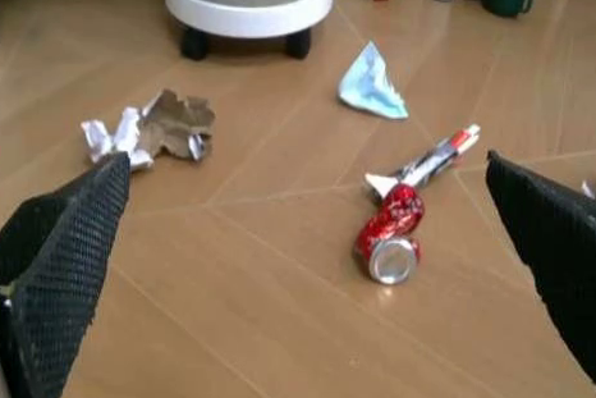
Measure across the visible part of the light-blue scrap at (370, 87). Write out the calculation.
Physical size ≈ 9.8 cm
Edges: (341, 101), (389, 79)
Size in pixels = √((389 − 341)² + (101 − 79)²) = 53 px
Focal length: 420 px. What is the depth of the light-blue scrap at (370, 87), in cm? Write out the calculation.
Depth = focal length × physical size ÷ size in pixels = 420 × 9.8 ÷ 53 = 77.7 cm
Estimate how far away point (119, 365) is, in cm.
45.8
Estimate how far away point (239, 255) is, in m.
0.56
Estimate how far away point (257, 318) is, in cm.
50.3
